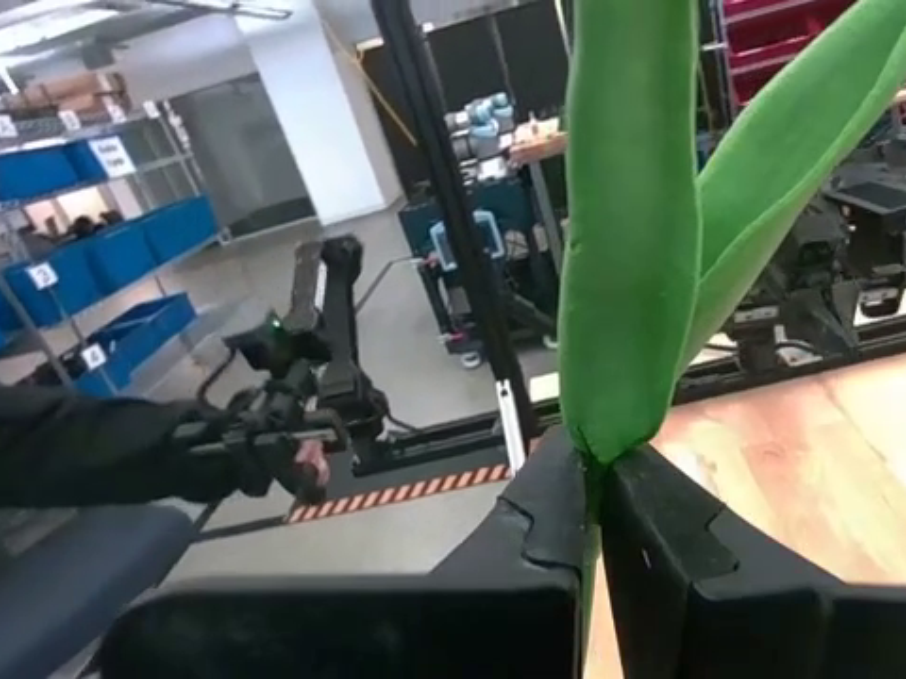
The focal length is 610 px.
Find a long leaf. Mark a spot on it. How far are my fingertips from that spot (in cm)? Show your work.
Where the fingertips would meet: pixel (600, 447), depth ~ 10.9 cm
Long leaf: pixel (627, 293), depth ~ 9.0 cm
Ahead = object depth - fingertip depth = 9.0 - 10.9 = -1.9 cm
Right of the fingertips ~ 0.2 cm
Down from the fingertips ~ -2.6 cm
Distance = sqrt(ahead**2 + right**2 + down**2) = sqrt((-1.9)**2 + 0.2**2 + (-2.6)**2) = 3.2 cm
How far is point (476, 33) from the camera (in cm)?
444.8
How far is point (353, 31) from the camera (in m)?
4.969
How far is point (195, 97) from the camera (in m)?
4.799
